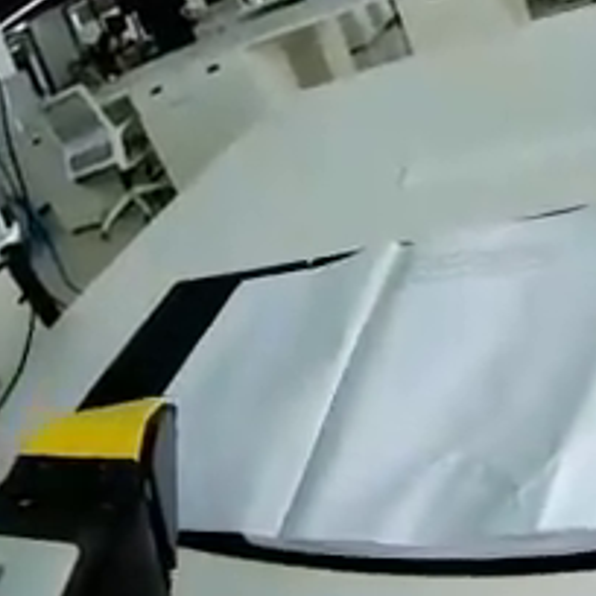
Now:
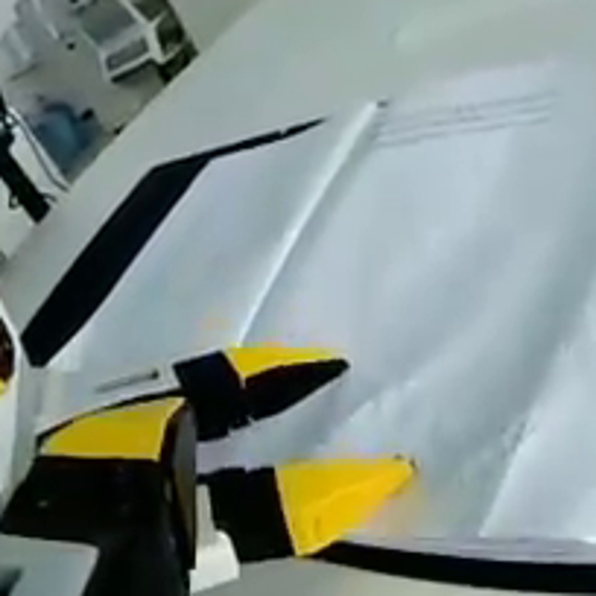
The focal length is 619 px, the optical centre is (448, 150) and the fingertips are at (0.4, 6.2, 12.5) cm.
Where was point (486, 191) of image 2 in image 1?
[507, 319]
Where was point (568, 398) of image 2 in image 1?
[587, 445]
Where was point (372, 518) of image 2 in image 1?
[445, 534]
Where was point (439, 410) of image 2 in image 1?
[489, 463]
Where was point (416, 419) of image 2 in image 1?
[470, 473]
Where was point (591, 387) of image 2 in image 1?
out of view
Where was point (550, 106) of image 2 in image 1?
[550, 255]
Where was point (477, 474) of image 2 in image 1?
[525, 498]
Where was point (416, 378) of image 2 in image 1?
[465, 448]
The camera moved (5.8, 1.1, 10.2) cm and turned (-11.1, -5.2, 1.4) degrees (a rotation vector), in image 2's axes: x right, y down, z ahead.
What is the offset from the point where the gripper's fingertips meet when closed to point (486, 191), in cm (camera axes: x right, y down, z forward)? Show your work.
Match in image 1: (507, 319)
Lens distortion: small
Corrected for the turn = (507, 319) rotated by (11.1, 5.2, -1.4) degrees = (564, 194)
Shift in x = 564 - 486 = 78 px
Pixels from centre = 564 - 448 = 116 px
Depth = (focal length × move right - pixels from centre × move ahead) / shift = (619 × 5.8 - 116 × 10.2) / 78 = (3590.2 - 1183.2) / 78 = 2407 / 78 = 30.9 cm
Right of the camera = (x - centre x) × depth / focal length = (486 - 448) × 30.9 / 619 = 1.9 cm
Down from the camera = (y - centre y) × depth / focal length = (191 - 150) × 30.9 / 619 = 2.0 cm
From the fingertips = (right, down, depth) - fingertips = (1.9, 2.0, 30.9) - (0.4, 6.2, 12.5) = (1.5, -4.2, 18.4) cm
Would closing now pinch that exact spot? no
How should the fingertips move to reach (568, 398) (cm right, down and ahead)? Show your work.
Match in image 1: (587, 445)
Lens distortion: too large to triangulate
Depth ≈ 18.3 cm
Right of the camera ≈ 3.8 cm
Down from the camera ≈ 7.9 cm
From the fingertips = (right, down, depth) - fingertips = (3.8, 7.9, 18.3) - (0.4, 6.2, 12.5) = (3.4, 1.7, 5.8) cm
Would closing now pinch that exact spot? no
